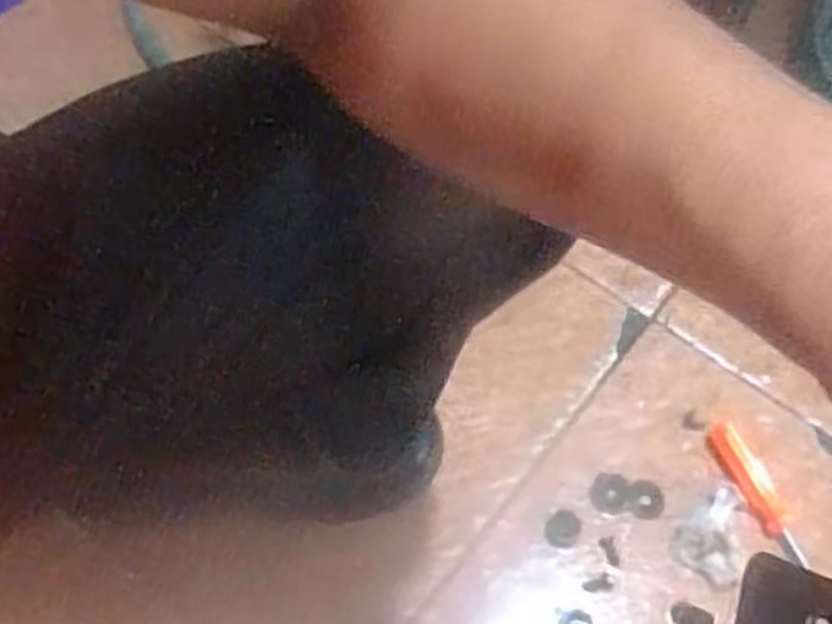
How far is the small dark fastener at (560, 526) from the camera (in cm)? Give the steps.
Edges: (563, 508), (563, 548)
Real size ≈ 2.8 cm
Size in pixels = 548 - 508 = 40 px
Focal length ≈ 920 px
Distance from the camera = focal length × real size / size in pixels = 920 × 2.8 / 40 = 64.4 cm
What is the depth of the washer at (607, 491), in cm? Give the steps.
Edges: (589, 493), (629, 493)
Real size ≈ 3.0 cm
Size in pixels = 629 - 589 = 40 px
Distance from the camera = focal length × real size / size in pixels = 920 × 3.0 / 40 = 69.0 cm
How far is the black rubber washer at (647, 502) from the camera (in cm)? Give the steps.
Edges: (645, 479), (645, 519)
Real size ≈ 2.9 cm
Size in pixels = 519 - 479 = 40 px
Distance from the camera = focal length × real size / size in pixels = 920 × 2.9 / 40 = 66.7 cm
